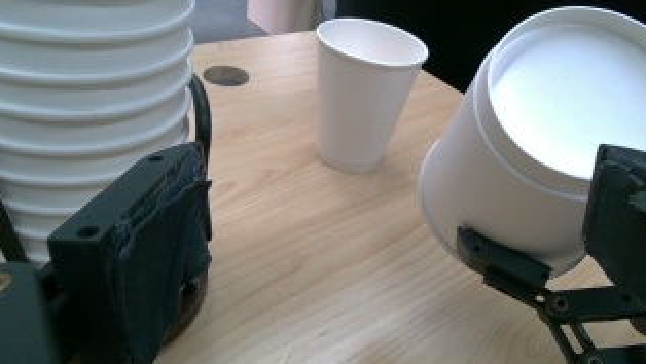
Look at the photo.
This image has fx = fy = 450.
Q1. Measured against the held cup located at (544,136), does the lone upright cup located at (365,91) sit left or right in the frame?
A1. left

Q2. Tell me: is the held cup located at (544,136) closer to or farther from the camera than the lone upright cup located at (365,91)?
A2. closer

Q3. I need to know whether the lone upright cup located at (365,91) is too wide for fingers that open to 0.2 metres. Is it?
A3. no

